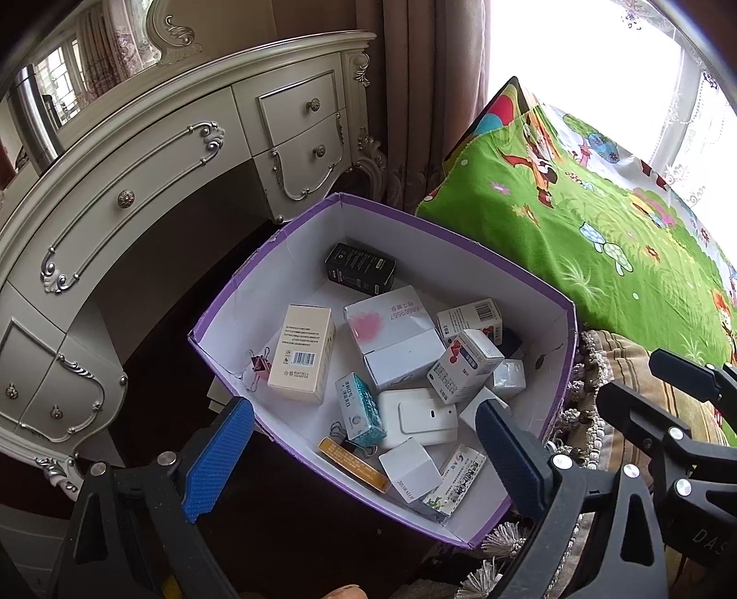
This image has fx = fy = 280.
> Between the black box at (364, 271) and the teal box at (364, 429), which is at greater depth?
Of the black box at (364, 271) and the teal box at (364, 429), the camera is farther from the black box.
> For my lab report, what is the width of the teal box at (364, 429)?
To fit around the teal box at (364, 429), the fingers should spread 1.3 in.
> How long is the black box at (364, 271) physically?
At its longest, the black box at (364, 271) measures roughly 3.5 in.
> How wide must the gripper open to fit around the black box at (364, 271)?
In reality, the black box at (364, 271) is 2.0 in wide.
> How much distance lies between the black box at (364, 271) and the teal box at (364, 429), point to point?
Going straight from the black box at (364, 271) to the teal box at (364, 429) covers 7.5 in.
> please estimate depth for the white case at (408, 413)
The range from the camera to the white case at (408, 413) is 10.7 in.
